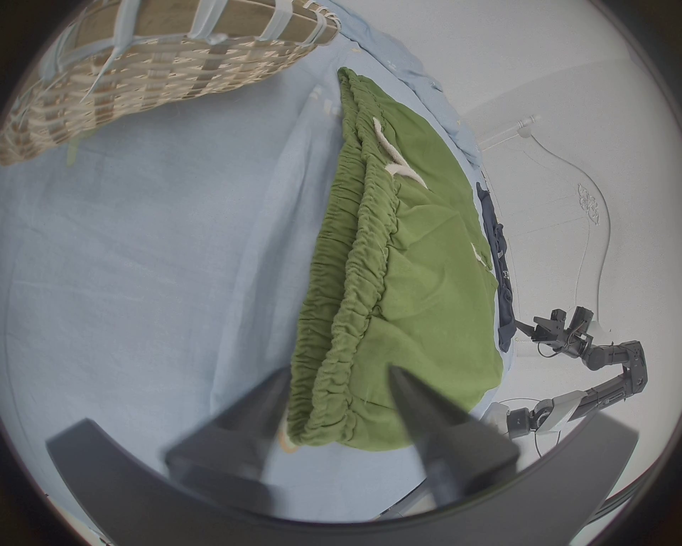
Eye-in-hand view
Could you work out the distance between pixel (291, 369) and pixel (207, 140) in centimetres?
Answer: 13.3 cm.
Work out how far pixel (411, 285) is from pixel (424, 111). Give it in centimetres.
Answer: 61.5 cm.
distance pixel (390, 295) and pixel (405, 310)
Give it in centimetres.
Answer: 1.6 cm.
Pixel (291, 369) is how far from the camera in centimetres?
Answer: 8.4 cm.
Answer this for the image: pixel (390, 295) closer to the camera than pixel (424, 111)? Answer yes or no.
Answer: Yes.
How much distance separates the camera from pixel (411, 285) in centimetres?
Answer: 11.3 cm.
